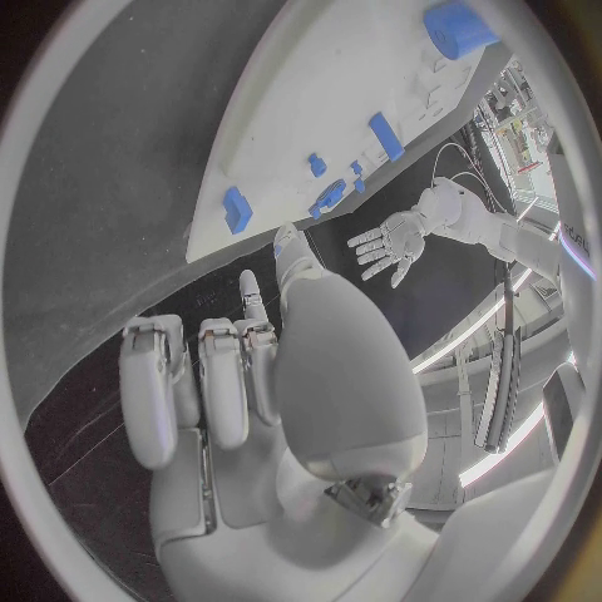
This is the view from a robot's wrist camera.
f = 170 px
[request] point [307, 210] vs point [212, 238], which is further away
[reply] point [307, 210]
[request] point [256, 152] vs point [196, 310], which is further away
[reply] point [196, 310]
[request] point [406, 237] vs point [203, 264], which is further away
[reply] point [406, 237]
[request] What's the camera's distance to point [198, 240] in inches? Round it.
[reply] 6
[request] Give me the direct distance from point [203, 264] to point [406, 237]. [inches] Round it.
[reply] 16
